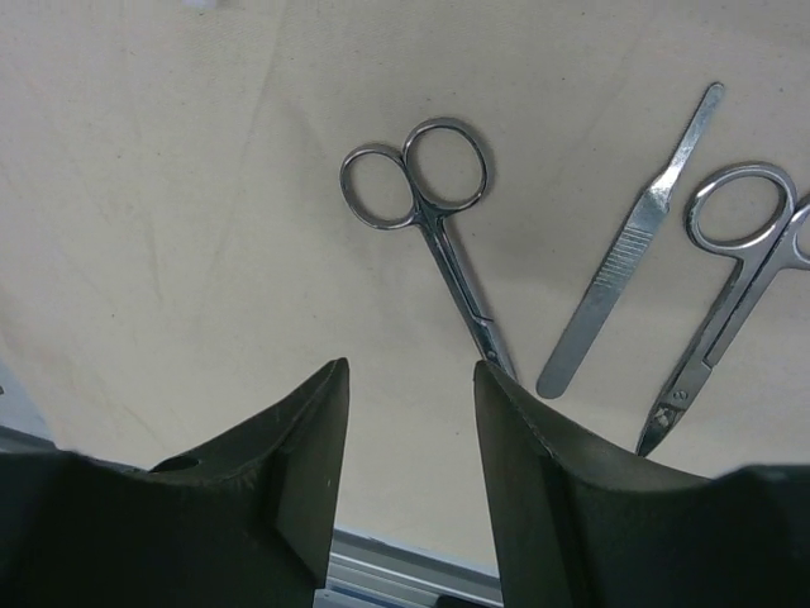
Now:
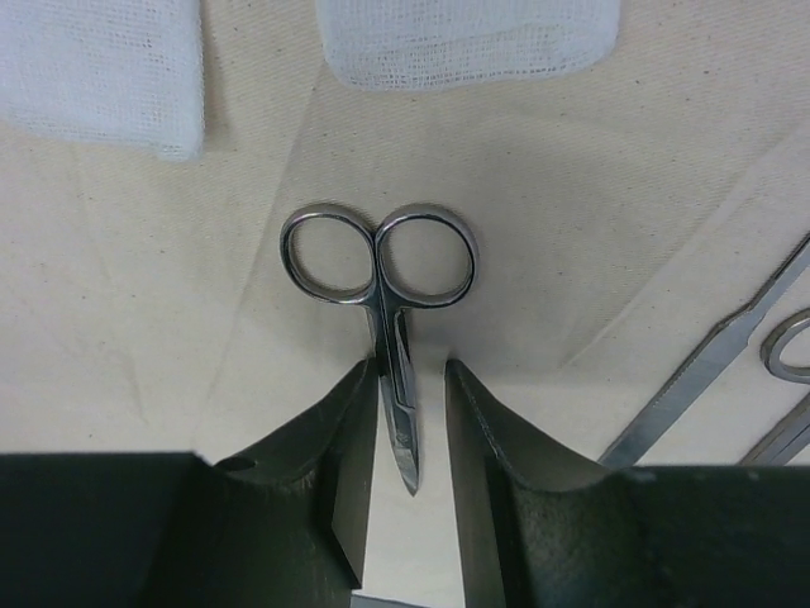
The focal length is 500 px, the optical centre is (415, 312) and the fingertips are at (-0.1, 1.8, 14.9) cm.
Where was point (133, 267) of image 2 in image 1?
[159, 123]
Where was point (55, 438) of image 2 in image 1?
[83, 316]
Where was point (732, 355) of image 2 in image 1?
[656, 223]
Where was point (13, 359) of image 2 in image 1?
[58, 222]
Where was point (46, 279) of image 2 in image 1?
[91, 138]
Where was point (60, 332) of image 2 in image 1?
[97, 193]
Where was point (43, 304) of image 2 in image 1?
[87, 163]
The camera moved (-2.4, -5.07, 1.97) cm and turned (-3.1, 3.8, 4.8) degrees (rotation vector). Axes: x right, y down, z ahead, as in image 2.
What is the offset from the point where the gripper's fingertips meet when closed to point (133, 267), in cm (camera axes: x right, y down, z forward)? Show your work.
In image 1: (159, 123)
Lens distortion: small
Without the rotation = (159, 123) rotated by (3.1, -3.8, -4.8) degrees = (92, 108)
Parallax in y = 108 − 267 = -159 px
Pixels from centre = 108 − 312 = -204 px
Depth = (focal length × move down − pixels from centre × move ahead) ÷ parallax = (500 × (-5.07) − (-204) × 1.97) ÷ (-159) = (-2535 − (-401.88)) ÷ (-159) = -2133.12 ÷ (-159) = 13.4 cm
Right of the camera = (x − centre x) × depth ÷ focal length = (133 − 415) × 13.4 ÷ 500 = -7.6 cm
Down from the camera = (y − centre y) × depth ÷ focal length = (267 − 312) × 13.4 ÷ 500 = -1.2 cm
From the fingertips = (right, down, depth) − fingertips = (-7.6, -1.2, 13.4) − (-0.1, 1.8, 14.9) = (-7.5, -3.0, -1.5) cm
Between the fingers? no
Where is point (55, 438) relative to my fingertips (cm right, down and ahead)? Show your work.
In image 1: (83, 316)
Lens distortion: small
Without the rotation = (83, 316) rotated by (3.1, -3.8, -4.8) degrees = (34, 319)
Parallax in y = 319 − 438 = -119 px
Pixels from centre = 319 − 312 = 7 px
Depth = (focal length × move down − pixels from centre × move ahead) ÷ parallax = (500 × (-5.07) − 7 × 1.97) ÷ (-119) = (-2535 − 13.79) ÷ (-119) = -2548.79 ÷ (-119) = 21.4 cm
Right of the camera ≈ -15.7 cm
Down from the camera ≈ 5.5 cm
From the fingertips = (right, down, depth) − fingertips = (-15.7, 5.5, 21.4) − (-0.1, 1.8, 14.9) = (-15.6, 3.7, 6.5) cm
Between the fingers? no
